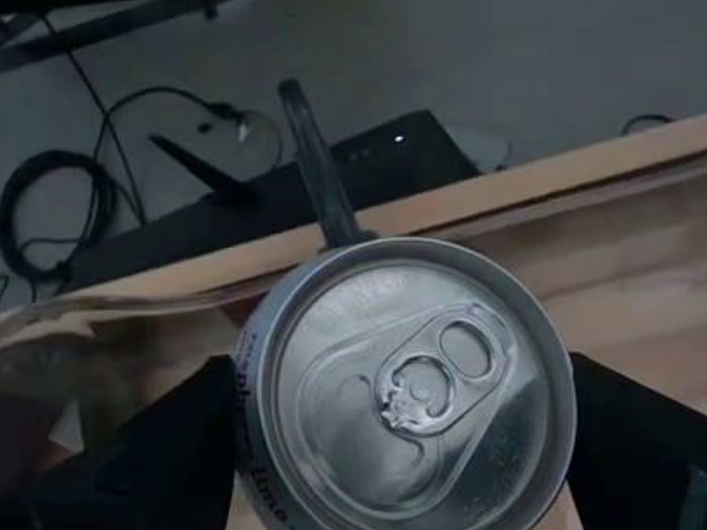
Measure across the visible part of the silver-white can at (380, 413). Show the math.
True size ≈ 5.4 cm
Opposite edges: (237, 416), (573, 411)
Size in pixels = √((573 - 237)² + (416 - 411)²) = 336 px
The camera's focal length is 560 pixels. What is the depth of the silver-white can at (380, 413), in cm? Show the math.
Distance = focal length · true size / size in pixels = 560 · 5.4 / 336 = 9.0 cm
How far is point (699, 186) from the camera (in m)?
0.211
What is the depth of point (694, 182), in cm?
21.1
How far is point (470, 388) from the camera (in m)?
0.092
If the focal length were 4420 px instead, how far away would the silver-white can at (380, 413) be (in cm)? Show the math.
Distance = focal length · true size / size in pixels = 4420 · 5.4 / 336 = 71.0 cm
